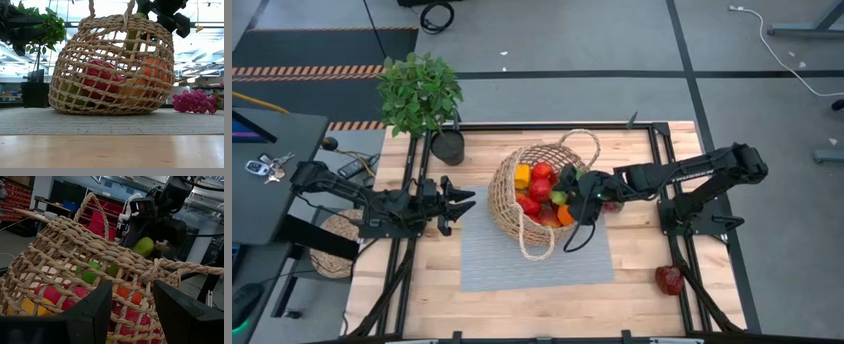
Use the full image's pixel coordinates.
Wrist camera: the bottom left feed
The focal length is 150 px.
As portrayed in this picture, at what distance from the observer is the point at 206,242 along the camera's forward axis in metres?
4.12

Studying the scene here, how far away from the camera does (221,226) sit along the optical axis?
4.15 m

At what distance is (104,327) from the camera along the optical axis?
0.08 meters

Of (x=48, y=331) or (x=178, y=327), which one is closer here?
(x=48, y=331)

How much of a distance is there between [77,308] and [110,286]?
31 millimetres

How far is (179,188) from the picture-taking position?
30.9 cm

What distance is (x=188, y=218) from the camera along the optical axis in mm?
4135

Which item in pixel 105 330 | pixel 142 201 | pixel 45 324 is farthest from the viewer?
pixel 142 201

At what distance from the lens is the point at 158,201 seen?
333 mm

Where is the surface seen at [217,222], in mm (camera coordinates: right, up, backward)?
(3051, 1086, -4155)

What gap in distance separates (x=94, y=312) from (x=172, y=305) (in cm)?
4.0

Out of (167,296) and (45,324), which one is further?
(167,296)

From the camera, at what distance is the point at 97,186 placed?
4.36 metres

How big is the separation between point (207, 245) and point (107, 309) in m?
4.89

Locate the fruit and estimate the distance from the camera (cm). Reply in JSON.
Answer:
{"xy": [143, 246], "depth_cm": 32.0}

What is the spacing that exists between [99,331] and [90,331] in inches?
0.66

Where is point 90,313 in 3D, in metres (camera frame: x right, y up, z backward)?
(-0.008, -0.021, -0.061)

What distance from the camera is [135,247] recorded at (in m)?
0.32
